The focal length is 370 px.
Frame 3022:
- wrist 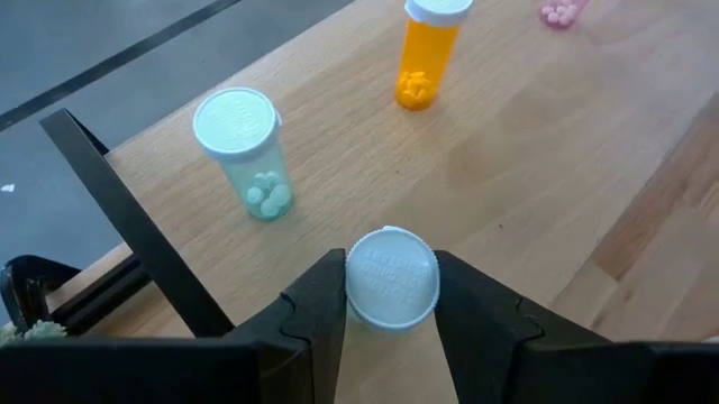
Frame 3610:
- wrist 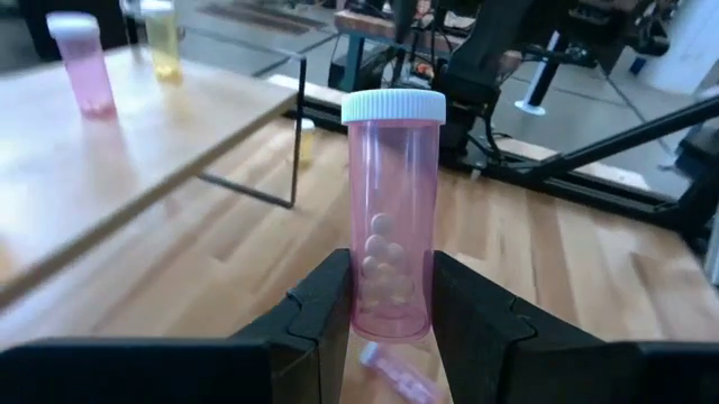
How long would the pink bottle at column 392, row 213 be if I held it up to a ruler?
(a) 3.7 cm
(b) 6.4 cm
b

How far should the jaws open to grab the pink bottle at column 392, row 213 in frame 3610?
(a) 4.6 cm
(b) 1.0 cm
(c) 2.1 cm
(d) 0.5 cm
c

